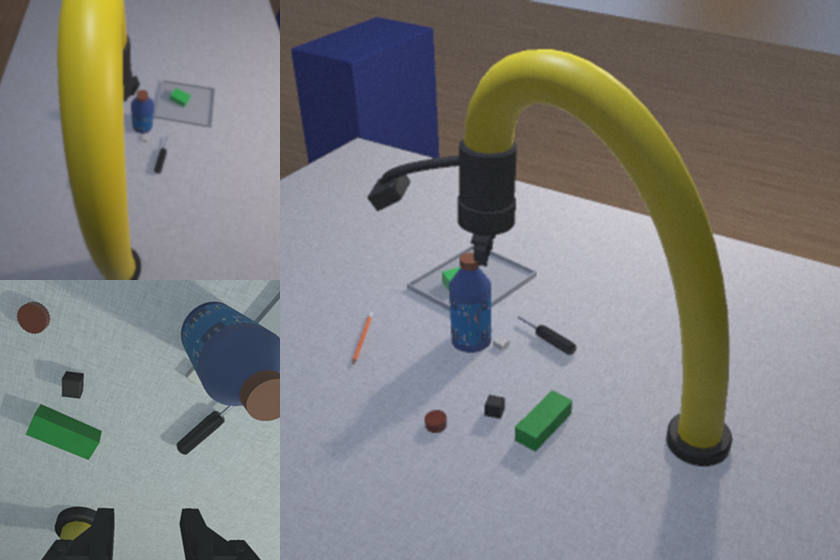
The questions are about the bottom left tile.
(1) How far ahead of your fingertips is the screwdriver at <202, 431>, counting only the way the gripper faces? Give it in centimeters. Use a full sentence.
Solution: For the fingertips to be even with the screwdriver at <202, 431>, the arm must advance 18.8 cm.
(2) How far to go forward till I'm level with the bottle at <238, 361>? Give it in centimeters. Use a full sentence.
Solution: The remaining forward travel before the fingers are even with the bottle at <238, 361> is 8.4 cm.
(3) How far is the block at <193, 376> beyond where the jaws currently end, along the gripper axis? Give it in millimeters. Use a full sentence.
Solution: Moving straight along its axis, the tool tip reaches the level of the block at <193, 376> after 199 mm.
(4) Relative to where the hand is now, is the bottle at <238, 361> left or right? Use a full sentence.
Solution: In this image, the bottle at <238, 361> sits on the gripper's right.
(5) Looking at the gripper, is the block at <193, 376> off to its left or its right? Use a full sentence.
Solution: With respect to the fingers, the block at <193, 376> is located on the right.
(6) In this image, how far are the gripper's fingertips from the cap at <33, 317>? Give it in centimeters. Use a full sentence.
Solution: The distance from the fingertips to the cap at <33, 317> is 23.4 cm.
